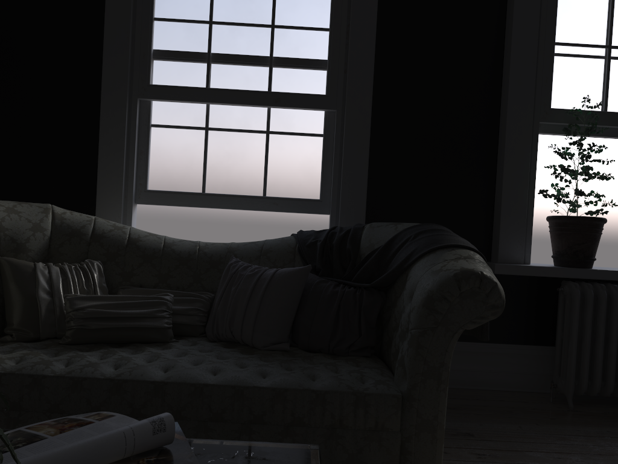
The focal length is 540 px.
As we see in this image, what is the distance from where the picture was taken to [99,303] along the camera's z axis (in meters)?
2.64

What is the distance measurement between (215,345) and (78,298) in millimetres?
716

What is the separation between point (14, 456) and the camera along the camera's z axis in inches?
27.7

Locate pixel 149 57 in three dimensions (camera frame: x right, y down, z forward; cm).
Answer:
(-109, -127, 366)

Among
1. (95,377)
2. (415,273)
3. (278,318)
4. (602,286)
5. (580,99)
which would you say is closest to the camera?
(95,377)

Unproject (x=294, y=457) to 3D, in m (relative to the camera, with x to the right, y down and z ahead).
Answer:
(-0.03, 0.47, 1.17)

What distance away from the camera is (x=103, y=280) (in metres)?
2.96

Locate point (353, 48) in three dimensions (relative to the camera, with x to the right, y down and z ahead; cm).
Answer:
(31, -132, 365)

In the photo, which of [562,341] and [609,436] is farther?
[562,341]

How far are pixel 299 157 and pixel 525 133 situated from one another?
1.57 metres

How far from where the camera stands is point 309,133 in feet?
12.3

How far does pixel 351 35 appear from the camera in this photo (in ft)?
12.0

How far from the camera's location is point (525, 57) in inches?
144

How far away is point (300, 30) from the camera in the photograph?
12.1ft

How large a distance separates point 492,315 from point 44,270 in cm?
220

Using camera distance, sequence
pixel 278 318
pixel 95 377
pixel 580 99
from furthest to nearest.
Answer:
pixel 580 99, pixel 278 318, pixel 95 377

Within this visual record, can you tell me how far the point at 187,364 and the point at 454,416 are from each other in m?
1.71

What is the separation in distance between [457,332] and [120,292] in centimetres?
184

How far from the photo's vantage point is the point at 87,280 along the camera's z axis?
288 cm

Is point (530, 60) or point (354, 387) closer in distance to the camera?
point (354, 387)

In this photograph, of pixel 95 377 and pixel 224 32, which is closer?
pixel 95 377

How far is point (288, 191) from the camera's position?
3.77m

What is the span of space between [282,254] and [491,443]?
5.01 feet
